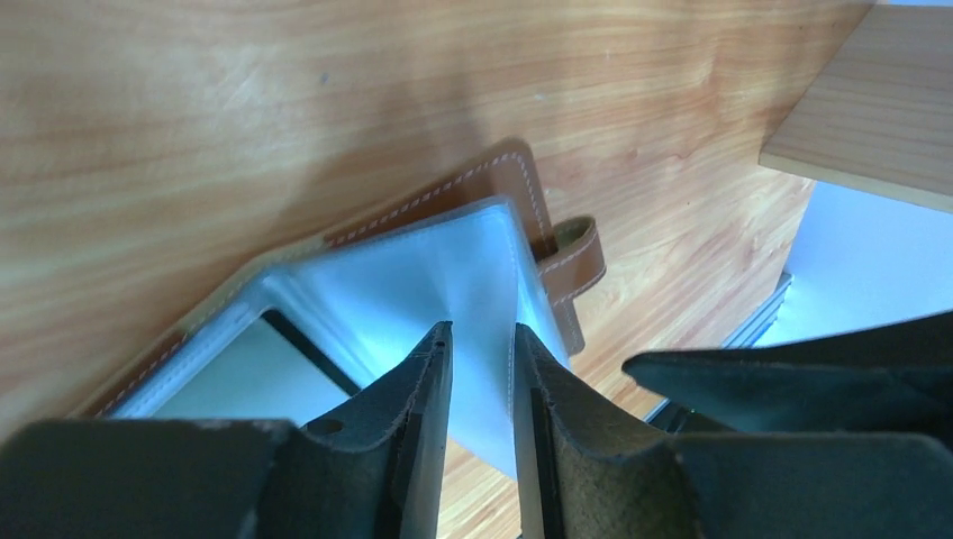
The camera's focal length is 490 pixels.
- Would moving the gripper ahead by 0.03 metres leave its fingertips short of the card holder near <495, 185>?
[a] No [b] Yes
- [b] Yes
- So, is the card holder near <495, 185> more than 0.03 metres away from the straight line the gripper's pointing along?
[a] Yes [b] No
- [b] No
